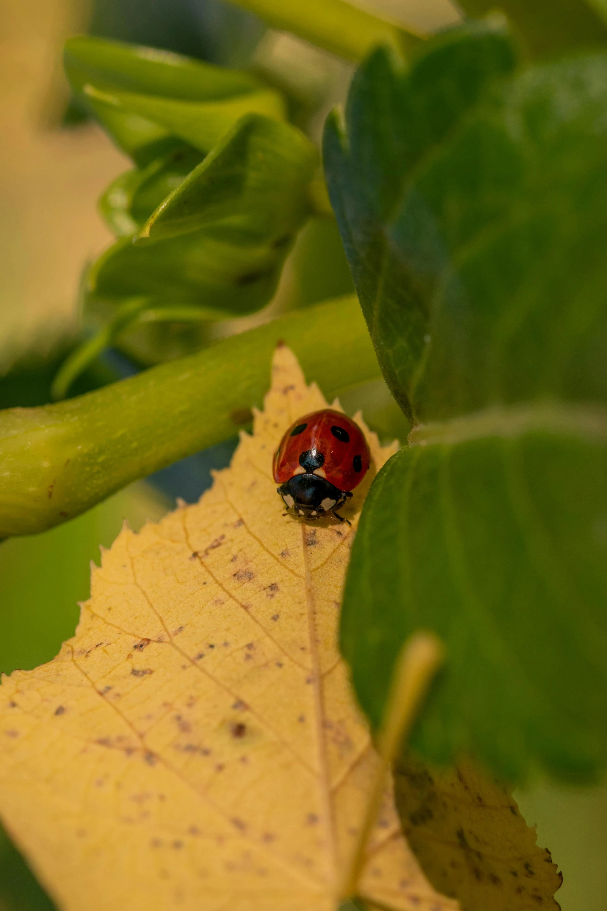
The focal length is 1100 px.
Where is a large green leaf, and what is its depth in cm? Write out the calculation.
Location: (386, 169)
Opposite edges: (397, 399), (446, 33)
Span in pixels = √((446 − 397)² + (399 − 33)²) = 369 px
Real span ≈ 1.8 cm
Depth = focal length × real span / span in pixels = 1100 × 1.8 / 369 = 5.4 cm
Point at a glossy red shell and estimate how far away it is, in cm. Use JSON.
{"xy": [327, 444], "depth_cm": 7.5}
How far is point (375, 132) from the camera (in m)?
0.052
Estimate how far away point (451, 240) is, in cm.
5.0
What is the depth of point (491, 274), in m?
0.048
